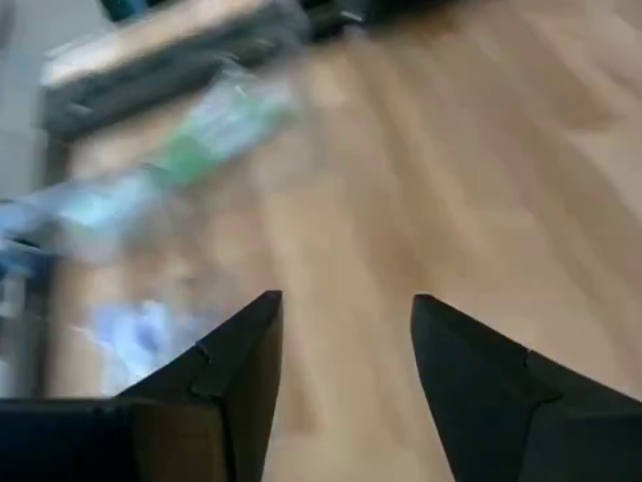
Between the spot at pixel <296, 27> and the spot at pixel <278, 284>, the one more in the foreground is the spot at pixel <278, 284>.
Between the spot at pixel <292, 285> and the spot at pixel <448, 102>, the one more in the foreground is the spot at pixel <292, 285>.
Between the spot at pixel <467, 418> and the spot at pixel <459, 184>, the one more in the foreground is the spot at pixel <467, 418>.
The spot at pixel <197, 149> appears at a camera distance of 36.0 centimeters.
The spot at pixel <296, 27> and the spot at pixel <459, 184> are 23.3 centimeters apart.
